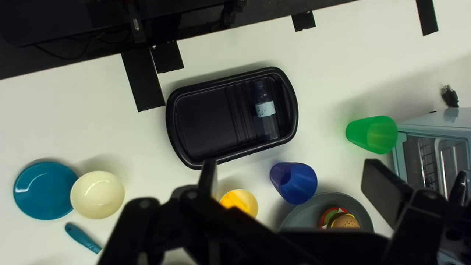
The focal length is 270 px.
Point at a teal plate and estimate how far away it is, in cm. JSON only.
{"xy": [46, 191], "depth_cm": 45.4}
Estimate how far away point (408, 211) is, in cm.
9.6
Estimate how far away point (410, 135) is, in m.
0.546
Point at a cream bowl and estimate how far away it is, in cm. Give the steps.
Location: (97, 195)
Edges: (97, 170), (97, 219)
Size in pixels = 219 - 170 = 49 px
Real size ≈ 8.2 cm
Distance = focal length × real size / size in pixels = 270 × 8.2 / 49 = 45.2 cm
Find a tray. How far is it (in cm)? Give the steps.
Location: (206, 123)
Edges: (168, 134), (296, 98)
Size in pixels = √((296 - 168)² + (134 - 98)²) = 133 px
Real size ≈ 25.7 cm
Distance = focal length × real size / size in pixels = 270 × 25.7 / 133 = 52.2 cm
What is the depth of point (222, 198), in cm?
52.7
